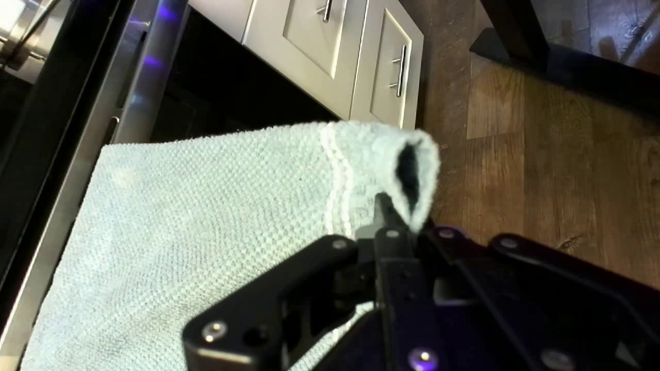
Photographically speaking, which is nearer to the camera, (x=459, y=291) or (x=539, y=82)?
(x=459, y=291)

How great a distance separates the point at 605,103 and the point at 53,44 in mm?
1039

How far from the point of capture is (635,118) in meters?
0.824

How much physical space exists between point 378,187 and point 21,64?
0.845 meters

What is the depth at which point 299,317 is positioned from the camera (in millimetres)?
103

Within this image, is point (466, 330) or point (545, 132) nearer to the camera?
point (466, 330)

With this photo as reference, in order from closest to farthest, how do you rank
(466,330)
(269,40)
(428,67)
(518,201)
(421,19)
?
(466,330)
(269,40)
(518,201)
(428,67)
(421,19)

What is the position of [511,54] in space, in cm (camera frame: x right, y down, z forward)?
(46.3, -33.9, 97.6)

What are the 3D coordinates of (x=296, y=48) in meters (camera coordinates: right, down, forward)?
(-0.067, -0.258, 0.705)

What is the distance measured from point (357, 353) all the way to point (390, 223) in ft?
0.211

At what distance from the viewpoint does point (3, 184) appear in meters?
0.353

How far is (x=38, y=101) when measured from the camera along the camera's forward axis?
383 millimetres

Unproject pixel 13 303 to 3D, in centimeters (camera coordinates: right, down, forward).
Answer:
(-29.7, 11.0, 35.3)

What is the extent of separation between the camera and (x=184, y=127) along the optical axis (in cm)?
50.2

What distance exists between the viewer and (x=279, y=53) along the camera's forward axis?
0.671 meters

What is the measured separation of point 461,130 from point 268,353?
3.556ft

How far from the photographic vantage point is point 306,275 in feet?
0.341

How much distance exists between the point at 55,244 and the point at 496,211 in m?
0.903

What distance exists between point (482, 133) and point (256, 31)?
685 mm

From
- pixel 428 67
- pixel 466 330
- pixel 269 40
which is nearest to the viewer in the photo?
pixel 466 330

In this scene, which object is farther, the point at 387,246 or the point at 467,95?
the point at 467,95

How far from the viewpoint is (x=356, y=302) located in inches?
4.95

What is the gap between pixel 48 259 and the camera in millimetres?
372
